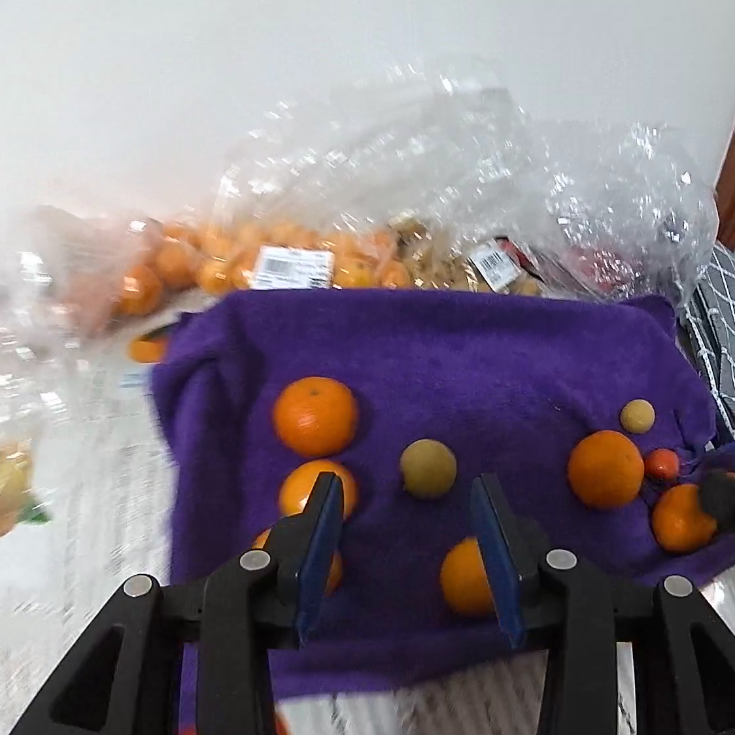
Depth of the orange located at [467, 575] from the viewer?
~14.1 cm
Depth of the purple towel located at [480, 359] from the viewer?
~26.9 cm
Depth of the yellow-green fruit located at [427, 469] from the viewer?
~18.5 cm
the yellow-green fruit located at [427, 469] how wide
~2.7 cm
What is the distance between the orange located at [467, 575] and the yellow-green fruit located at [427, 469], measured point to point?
~5.7 cm
